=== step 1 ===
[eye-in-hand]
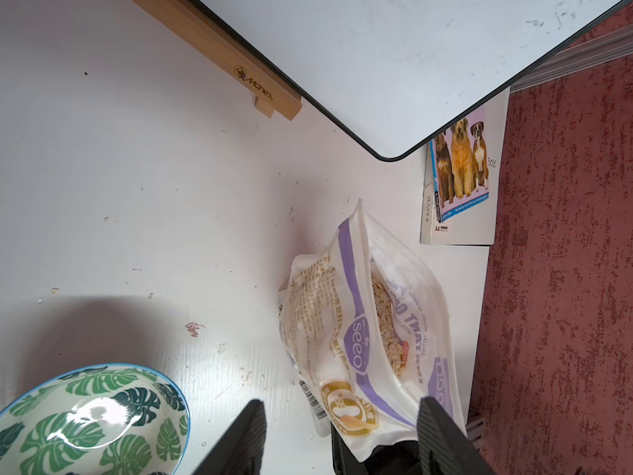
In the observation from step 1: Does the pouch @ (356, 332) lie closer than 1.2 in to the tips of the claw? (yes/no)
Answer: no
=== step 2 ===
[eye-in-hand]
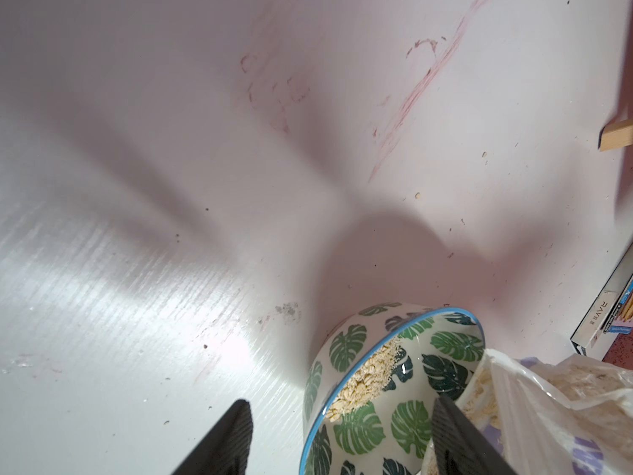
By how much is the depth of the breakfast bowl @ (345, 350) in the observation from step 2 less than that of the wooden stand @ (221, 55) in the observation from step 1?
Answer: 3.8 in
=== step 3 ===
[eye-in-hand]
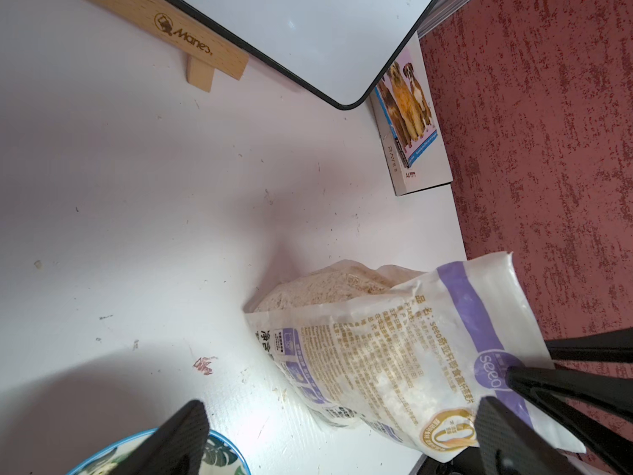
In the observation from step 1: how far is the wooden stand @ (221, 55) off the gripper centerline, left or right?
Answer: left by 3.8 in
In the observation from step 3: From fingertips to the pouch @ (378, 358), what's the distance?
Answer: ~3.1 in
